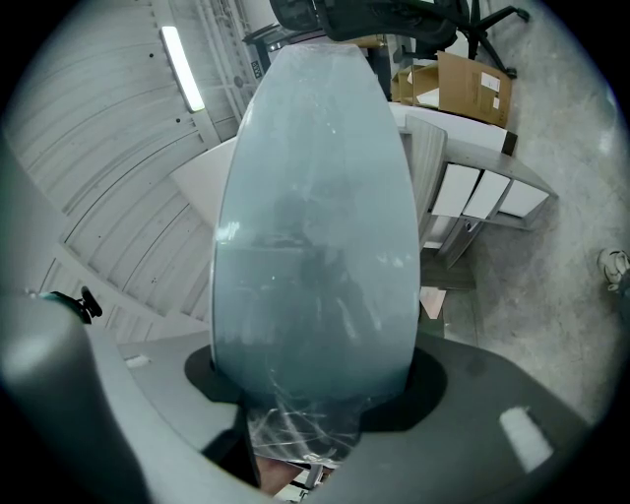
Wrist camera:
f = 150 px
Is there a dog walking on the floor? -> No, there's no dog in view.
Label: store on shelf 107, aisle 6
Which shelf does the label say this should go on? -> Shelf 107
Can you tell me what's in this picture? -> A fisheye view shows a large, glossy pale blue-grey panel in the middle, with grey gripper parts below it, and a black wheeled chair, an open cardboard box and grey furniture on a concrete floor around it.
What distance is the point located at <315, 236> from the camera at? Roughly is fine. -> 65 mm.
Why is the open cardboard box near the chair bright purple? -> The cardboard box is actually brown, not purple.
Which has more distance from the camera: the point at <423, 308> or the point at <311, 193>? -> The point at <423, 308>.
Depth estimate for the point at <361, 134>, please. Roughly is fine. -> 74 mm.
